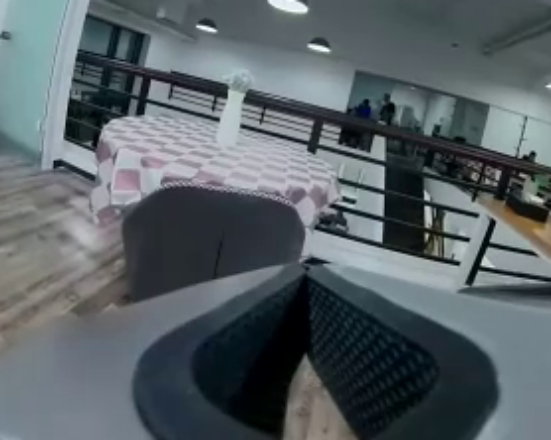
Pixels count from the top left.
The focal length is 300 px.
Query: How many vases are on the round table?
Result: There is one vase on the table.
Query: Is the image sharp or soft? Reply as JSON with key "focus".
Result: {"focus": "soft"}
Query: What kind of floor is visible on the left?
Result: Wood-look planks
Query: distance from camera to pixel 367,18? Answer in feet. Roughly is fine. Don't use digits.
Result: seventeen feet
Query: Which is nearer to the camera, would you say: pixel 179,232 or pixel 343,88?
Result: pixel 179,232
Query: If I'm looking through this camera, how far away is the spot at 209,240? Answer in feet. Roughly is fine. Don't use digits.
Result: two feet
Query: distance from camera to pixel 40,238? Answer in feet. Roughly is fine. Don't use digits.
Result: five feet
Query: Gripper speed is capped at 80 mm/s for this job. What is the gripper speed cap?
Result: 80 mm/s
